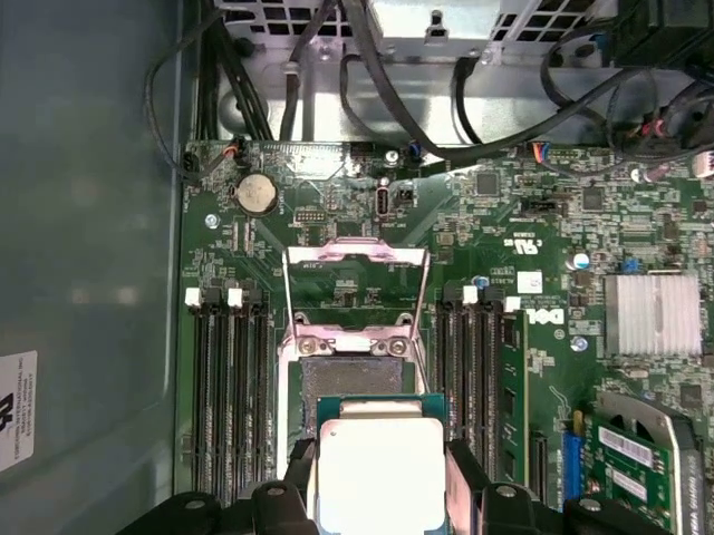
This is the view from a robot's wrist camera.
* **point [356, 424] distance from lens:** 15 cm
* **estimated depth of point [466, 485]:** 12 cm
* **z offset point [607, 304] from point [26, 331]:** 11 cm
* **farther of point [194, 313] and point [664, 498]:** Point [194, 313]
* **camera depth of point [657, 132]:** 24 cm
